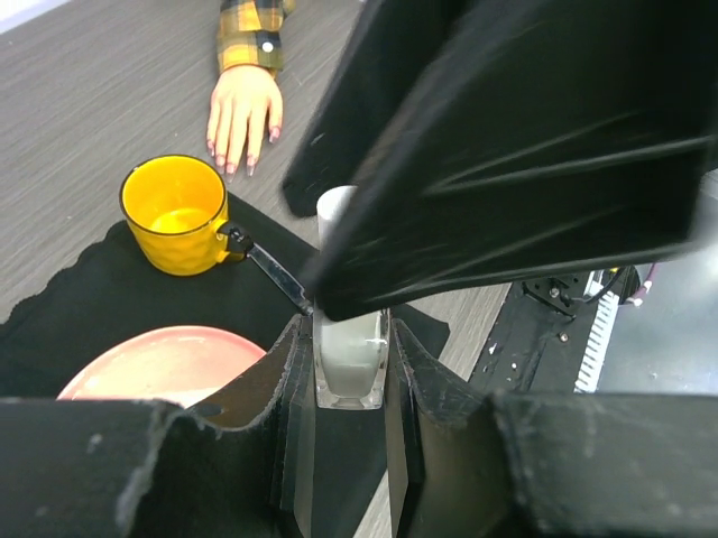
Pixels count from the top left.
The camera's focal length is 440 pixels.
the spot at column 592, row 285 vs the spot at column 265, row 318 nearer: The spot at column 265, row 318.
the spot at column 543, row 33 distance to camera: 71mm.
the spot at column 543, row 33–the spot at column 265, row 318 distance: 388mm.
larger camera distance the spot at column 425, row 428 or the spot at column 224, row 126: The spot at column 224, row 126.
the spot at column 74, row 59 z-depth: 545mm.
